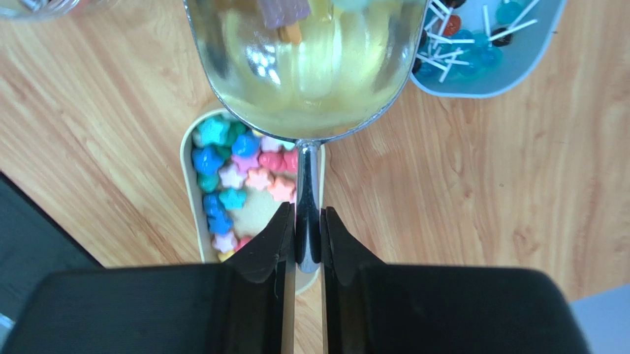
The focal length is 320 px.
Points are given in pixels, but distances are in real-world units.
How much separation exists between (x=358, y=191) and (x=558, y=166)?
0.691ft

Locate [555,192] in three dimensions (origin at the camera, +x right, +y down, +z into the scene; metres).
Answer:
(0.265, 0.018, 0.339)

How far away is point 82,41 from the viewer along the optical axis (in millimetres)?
215

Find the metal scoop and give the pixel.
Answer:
(307,66)

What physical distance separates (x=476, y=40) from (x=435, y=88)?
5.4cm

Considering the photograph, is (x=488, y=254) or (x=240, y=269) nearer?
(x=240, y=269)

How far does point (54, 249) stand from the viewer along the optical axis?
294 millimetres

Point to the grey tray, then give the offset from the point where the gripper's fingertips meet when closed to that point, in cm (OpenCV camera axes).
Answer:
(474, 92), offset (11.7, -7.7, 7.6)

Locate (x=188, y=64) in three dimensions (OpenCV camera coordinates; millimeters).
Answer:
(-89, -82, 231)

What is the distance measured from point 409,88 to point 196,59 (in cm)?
16.8

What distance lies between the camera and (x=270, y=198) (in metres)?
0.295

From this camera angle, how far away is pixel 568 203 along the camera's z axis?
0.350m

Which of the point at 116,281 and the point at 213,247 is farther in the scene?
the point at 213,247

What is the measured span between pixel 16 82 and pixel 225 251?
0.668ft

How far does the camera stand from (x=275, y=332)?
0.068 meters

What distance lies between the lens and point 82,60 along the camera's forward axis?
220 mm

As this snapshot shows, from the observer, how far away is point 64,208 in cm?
27.7

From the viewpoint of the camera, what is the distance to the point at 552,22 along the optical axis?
0.206m

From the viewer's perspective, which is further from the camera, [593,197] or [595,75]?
[593,197]
